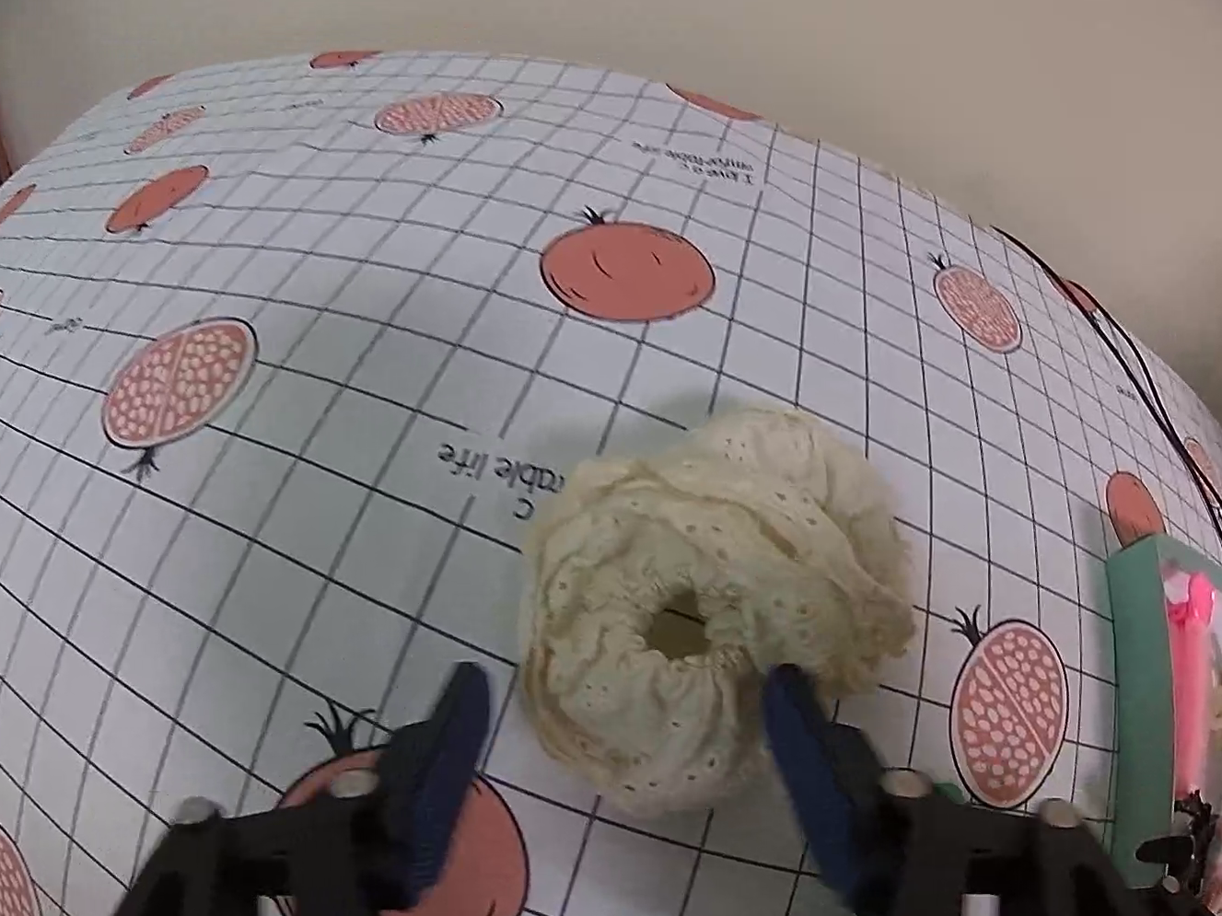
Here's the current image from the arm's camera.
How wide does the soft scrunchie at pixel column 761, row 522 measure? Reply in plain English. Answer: A grasp on the soft scrunchie at pixel column 761, row 522 requires a jaw opening of about 7.2 cm.
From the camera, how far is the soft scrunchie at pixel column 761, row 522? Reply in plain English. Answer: The soft scrunchie at pixel column 761, row 522 appears at a camera distance of 11.1 cm.
